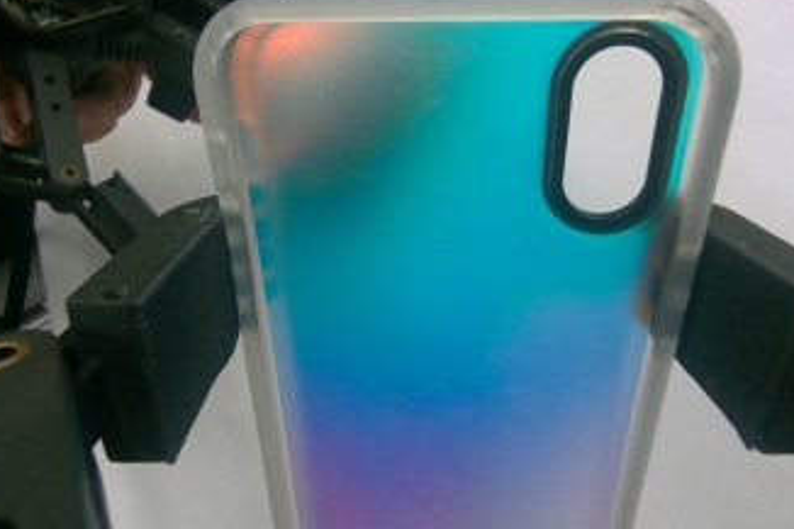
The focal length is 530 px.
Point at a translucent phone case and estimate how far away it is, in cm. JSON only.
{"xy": [461, 247], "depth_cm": 8.0}
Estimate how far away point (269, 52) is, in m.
0.073
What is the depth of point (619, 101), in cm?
29.6
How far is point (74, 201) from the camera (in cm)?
16.6
